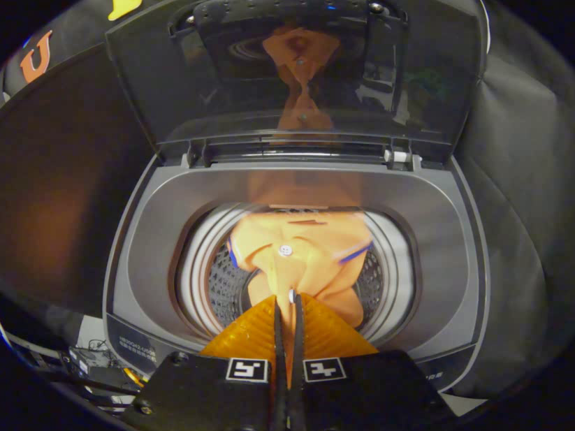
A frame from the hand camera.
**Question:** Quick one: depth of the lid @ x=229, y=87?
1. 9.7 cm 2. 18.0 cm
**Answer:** 2. 18.0 cm

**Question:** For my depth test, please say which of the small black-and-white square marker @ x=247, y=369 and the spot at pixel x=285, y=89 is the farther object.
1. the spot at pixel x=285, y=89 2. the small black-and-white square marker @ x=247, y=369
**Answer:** 1. the spot at pixel x=285, y=89

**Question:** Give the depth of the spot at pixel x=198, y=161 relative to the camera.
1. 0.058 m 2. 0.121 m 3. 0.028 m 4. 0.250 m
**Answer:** 4. 0.250 m

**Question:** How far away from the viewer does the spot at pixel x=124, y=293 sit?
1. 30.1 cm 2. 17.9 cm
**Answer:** 2. 17.9 cm

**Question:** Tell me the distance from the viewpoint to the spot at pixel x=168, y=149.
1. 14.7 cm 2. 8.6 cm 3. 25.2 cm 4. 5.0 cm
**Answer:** 3. 25.2 cm

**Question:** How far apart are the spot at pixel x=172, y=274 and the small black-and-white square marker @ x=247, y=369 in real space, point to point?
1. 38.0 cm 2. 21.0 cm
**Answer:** 2. 21.0 cm

